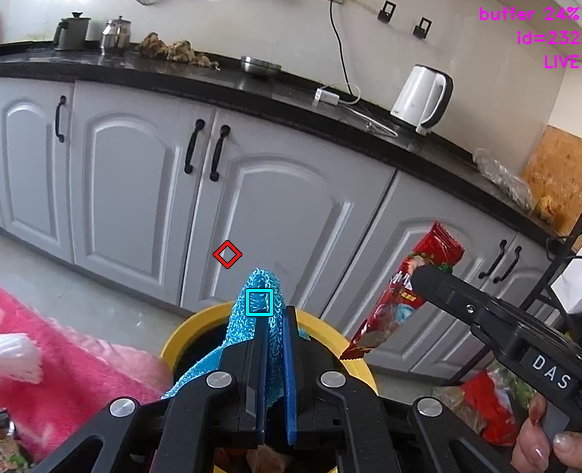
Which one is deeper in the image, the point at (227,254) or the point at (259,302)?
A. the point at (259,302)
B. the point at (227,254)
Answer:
B
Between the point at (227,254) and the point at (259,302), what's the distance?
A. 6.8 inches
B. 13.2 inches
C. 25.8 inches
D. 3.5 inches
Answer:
C
